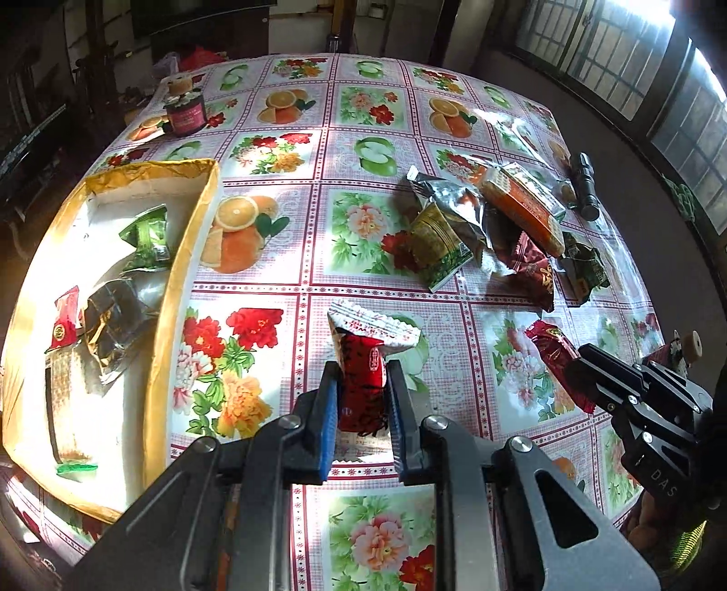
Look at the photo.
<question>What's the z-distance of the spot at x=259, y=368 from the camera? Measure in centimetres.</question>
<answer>~16.4 centimetres</answer>
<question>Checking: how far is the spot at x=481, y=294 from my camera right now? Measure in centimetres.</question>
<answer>~21.5 centimetres</answer>
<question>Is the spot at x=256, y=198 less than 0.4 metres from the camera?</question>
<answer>yes</answer>
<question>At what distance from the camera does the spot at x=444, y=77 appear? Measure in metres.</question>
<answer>~0.375 metres</answer>
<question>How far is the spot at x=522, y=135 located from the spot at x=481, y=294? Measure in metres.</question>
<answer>~0.345 metres</answer>
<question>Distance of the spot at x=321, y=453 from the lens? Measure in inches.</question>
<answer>~2.8 inches</answer>
